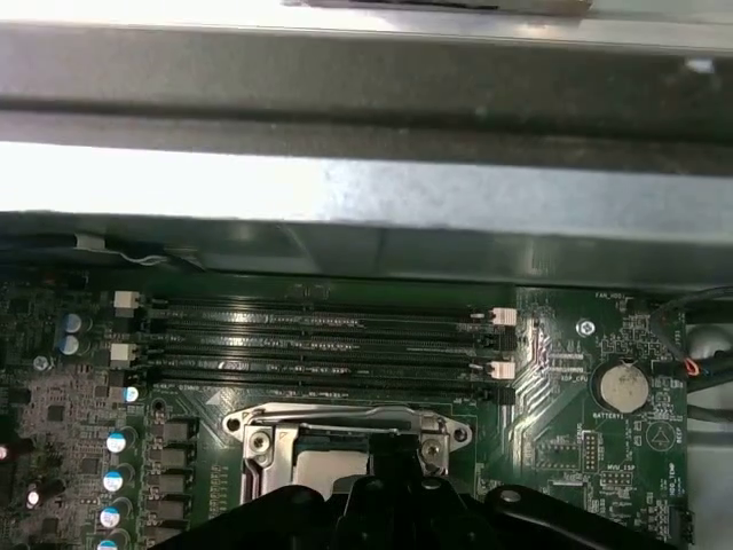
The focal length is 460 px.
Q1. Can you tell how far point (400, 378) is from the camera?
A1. about 0.188 m

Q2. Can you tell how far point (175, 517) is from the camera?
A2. about 0.179 m

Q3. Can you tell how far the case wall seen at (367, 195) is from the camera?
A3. about 0.045 m

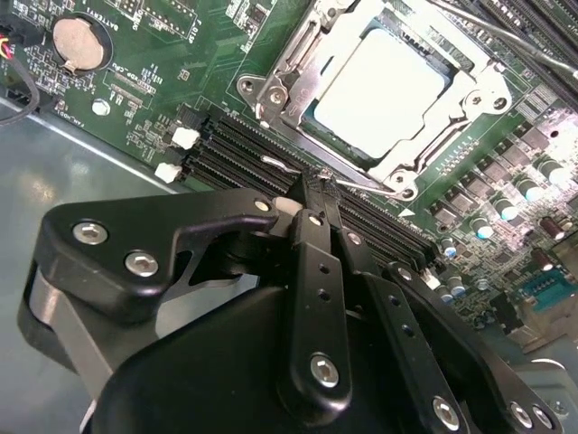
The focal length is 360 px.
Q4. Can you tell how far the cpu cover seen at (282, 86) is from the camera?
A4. about 0.149 m

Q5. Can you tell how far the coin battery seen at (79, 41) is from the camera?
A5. about 0.143 m

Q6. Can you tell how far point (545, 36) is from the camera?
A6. about 0.137 m

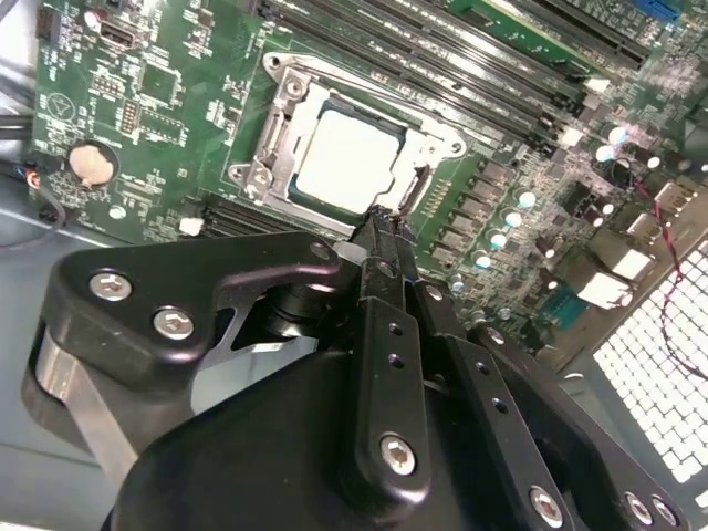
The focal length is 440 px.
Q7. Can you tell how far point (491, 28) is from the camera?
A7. about 0.183 m

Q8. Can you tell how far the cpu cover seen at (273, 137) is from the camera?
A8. about 0.205 m

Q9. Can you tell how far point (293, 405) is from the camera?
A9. about 0.071 m

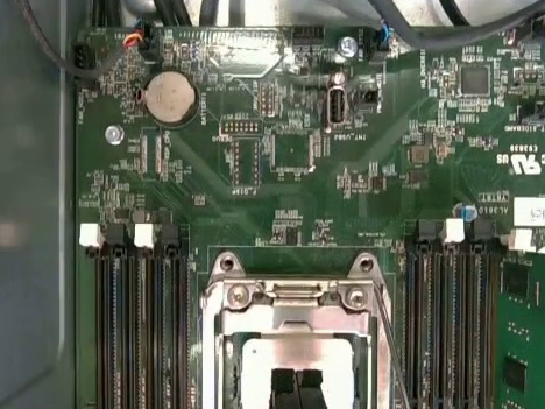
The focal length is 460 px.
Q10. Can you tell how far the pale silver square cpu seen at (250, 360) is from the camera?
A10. about 0.178 m

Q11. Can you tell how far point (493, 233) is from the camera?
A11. about 0.179 m

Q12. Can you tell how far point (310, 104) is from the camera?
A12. about 0.188 m

